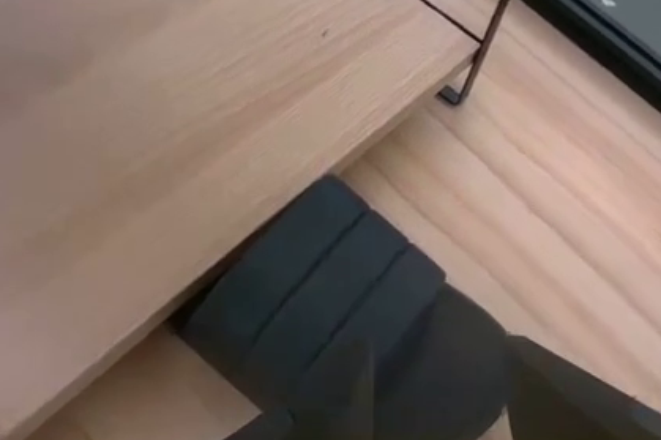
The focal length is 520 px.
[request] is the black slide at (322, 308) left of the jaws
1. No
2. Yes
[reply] 2.
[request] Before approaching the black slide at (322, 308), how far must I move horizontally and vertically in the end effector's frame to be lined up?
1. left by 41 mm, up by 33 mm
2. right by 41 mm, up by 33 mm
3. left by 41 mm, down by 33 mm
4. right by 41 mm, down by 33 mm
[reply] 3.
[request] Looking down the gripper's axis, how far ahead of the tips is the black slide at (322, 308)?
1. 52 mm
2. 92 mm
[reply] 2.
